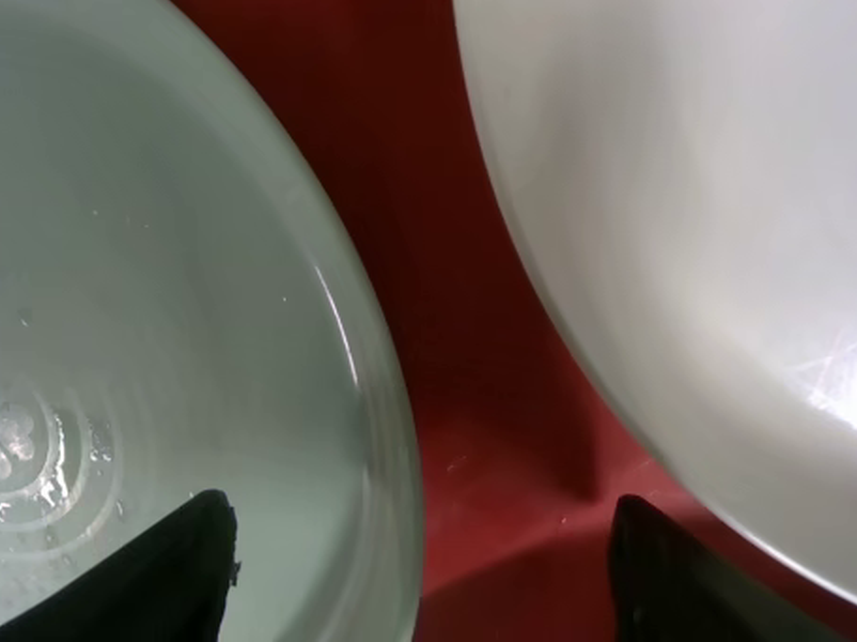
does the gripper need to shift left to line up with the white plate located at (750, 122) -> Nope
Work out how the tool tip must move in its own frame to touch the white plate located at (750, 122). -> Right: 0.046 m, up: 0.059 m, forward: 0.014 m
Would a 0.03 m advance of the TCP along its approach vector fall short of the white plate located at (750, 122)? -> Nope
